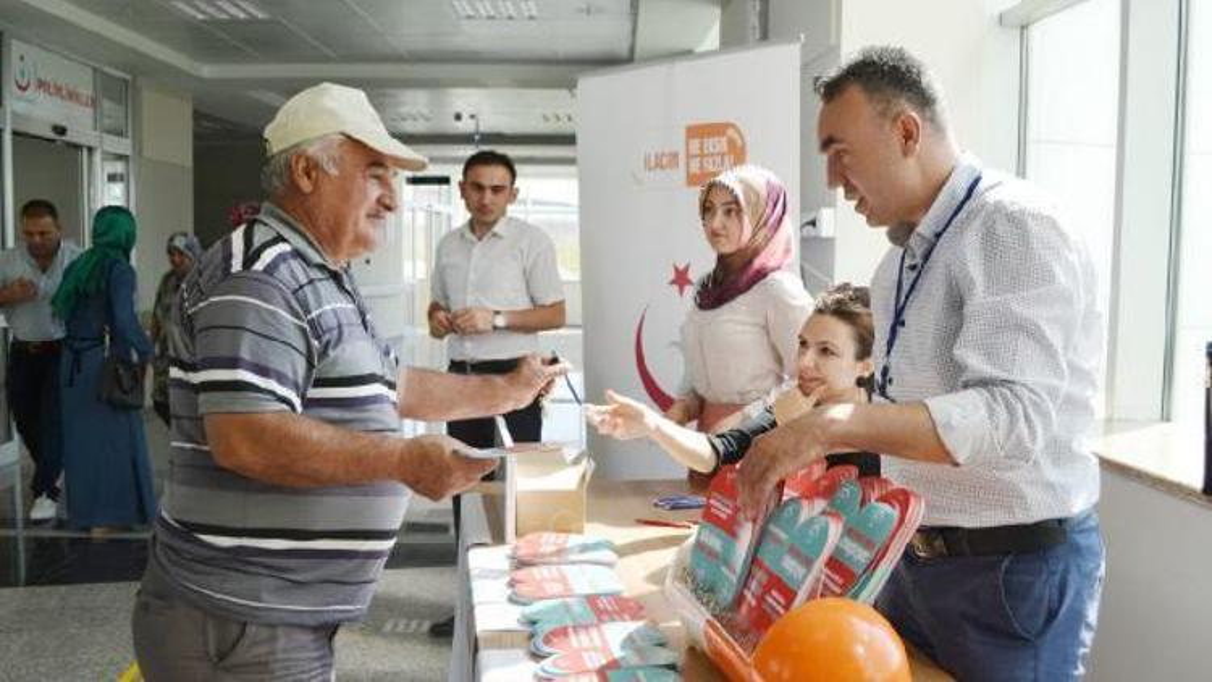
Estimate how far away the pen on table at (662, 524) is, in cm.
227.1
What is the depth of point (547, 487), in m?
2.133
